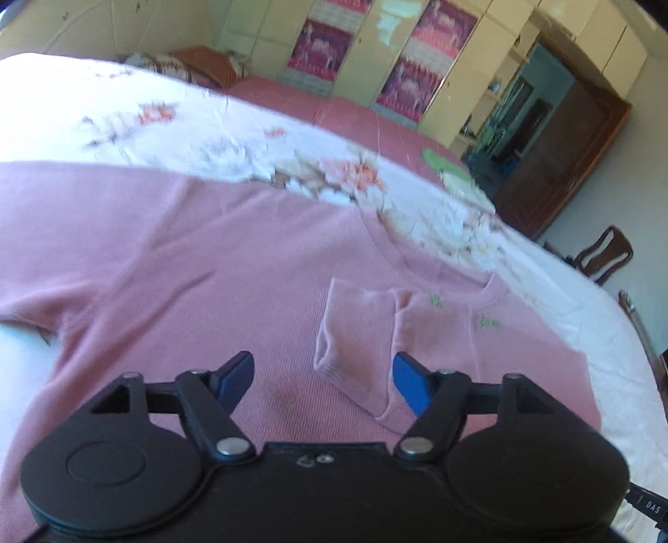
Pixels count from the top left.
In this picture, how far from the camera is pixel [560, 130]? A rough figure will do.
Around 228 centimeters.

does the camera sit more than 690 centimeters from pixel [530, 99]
No

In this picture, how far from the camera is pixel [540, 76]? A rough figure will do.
About 321 centimeters.

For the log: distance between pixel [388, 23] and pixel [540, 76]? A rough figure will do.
360 centimeters or so.

